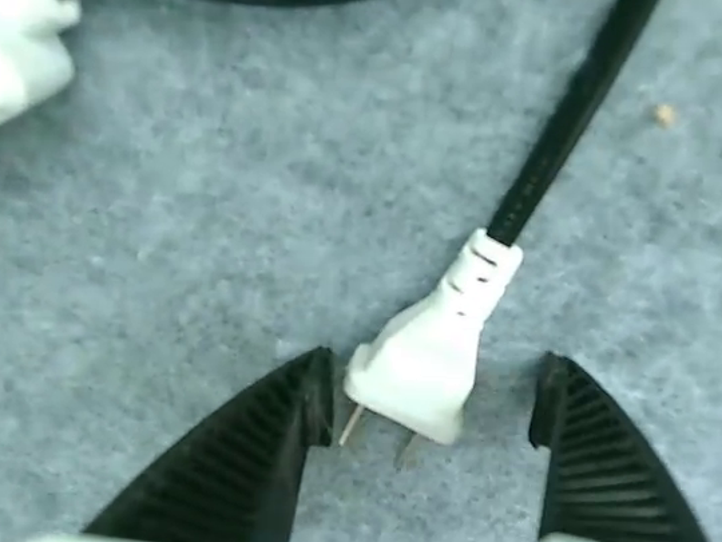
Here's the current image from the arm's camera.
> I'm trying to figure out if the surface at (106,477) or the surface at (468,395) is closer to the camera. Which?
the surface at (468,395)
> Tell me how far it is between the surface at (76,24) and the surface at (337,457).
approximately 99 mm
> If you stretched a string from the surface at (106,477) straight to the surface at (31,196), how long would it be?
approximately 76 mm
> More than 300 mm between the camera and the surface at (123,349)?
no
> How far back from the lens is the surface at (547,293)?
approximately 108 mm
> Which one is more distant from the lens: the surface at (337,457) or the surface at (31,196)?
the surface at (337,457)
